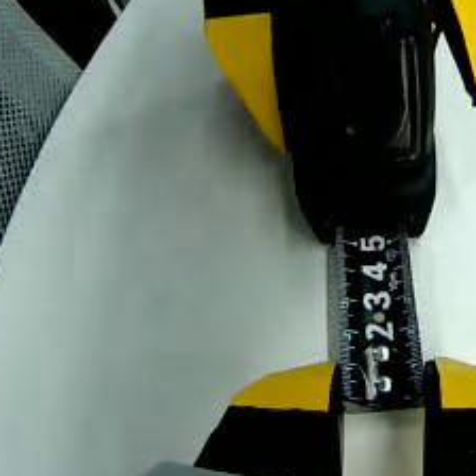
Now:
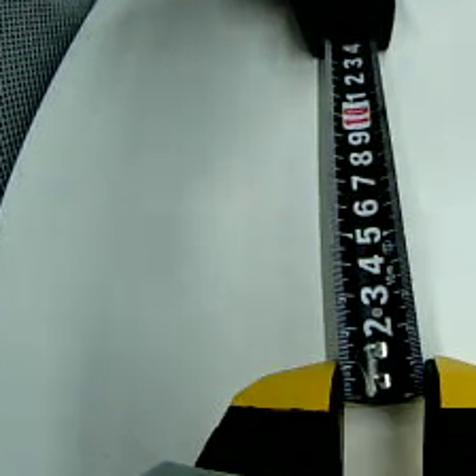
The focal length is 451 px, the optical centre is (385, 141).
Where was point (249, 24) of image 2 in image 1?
[235, 170]
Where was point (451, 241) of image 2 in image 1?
out of view
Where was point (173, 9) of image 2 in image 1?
[146, 133]
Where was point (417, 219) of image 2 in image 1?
out of view
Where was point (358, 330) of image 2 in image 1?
moved
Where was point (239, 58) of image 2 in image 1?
[222, 225]
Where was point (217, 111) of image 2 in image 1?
[196, 306]
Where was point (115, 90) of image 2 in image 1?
[78, 248]
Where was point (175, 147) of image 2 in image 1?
[148, 351]
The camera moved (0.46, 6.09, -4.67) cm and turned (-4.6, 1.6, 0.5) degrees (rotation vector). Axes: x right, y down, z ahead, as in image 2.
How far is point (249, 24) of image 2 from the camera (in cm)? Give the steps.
Match in image 1: (235, 170)
Lens distortion: too large to triangulate
Depth by eye ≈ 22.8 cm
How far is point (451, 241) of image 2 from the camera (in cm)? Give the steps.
Match in image 1: out of view, so can't triangulate
Depth by eye ≈ 15.3 cm
